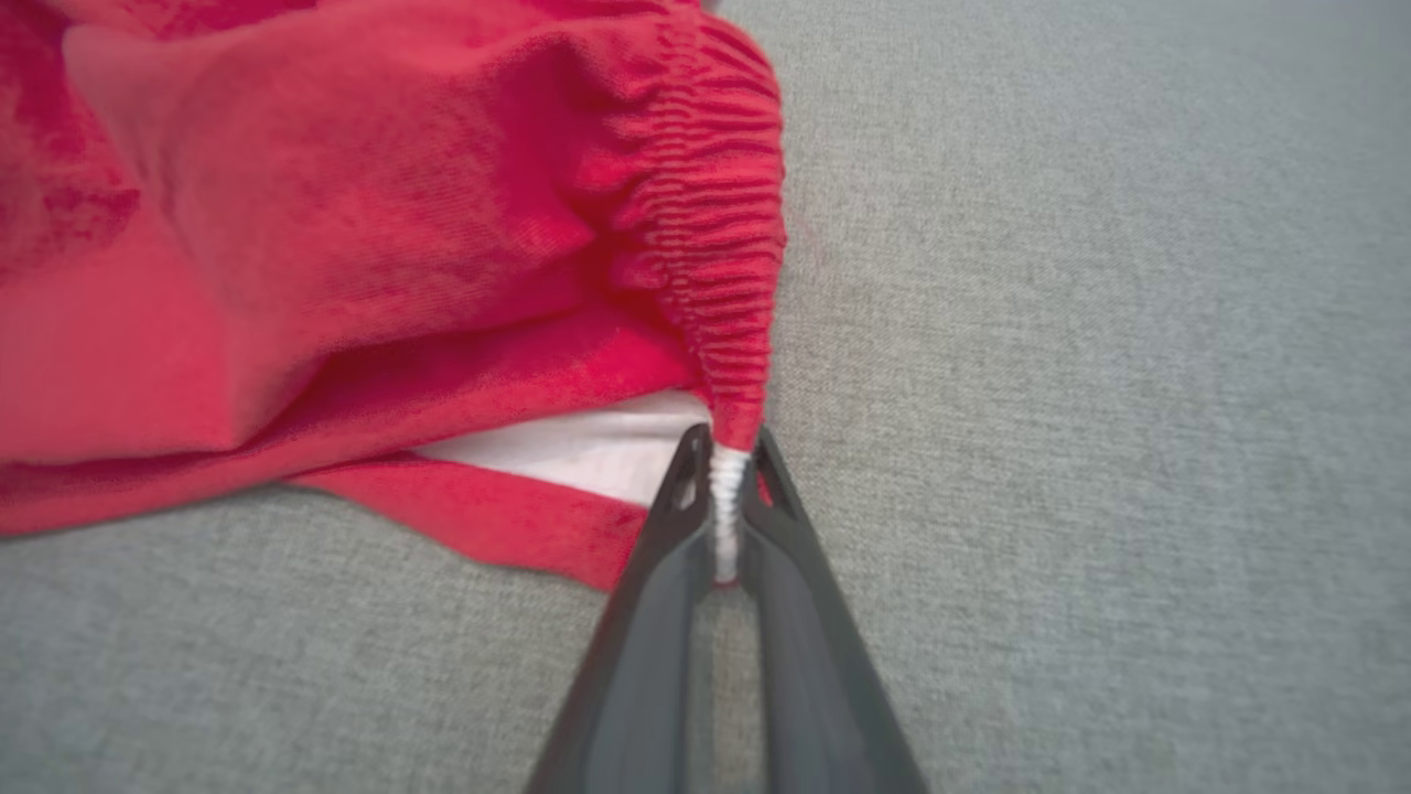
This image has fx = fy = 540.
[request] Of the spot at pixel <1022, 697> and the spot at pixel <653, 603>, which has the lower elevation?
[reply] the spot at pixel <1022, 697>
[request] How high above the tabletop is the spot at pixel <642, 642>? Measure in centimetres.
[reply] 3.2 centimeters
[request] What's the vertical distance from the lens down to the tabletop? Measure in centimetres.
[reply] 9.9 centimeters
